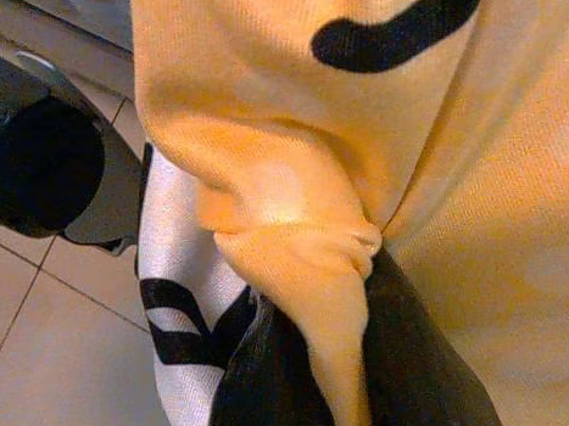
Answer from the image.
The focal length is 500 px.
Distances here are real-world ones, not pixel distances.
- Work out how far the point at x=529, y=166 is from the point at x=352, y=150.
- 0.028 m
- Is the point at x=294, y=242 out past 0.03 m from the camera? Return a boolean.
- true
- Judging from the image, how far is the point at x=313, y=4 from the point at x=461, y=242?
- 0.048 m
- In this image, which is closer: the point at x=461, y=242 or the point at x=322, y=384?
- the point at x=322, y=384
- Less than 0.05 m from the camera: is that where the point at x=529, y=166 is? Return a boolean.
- false
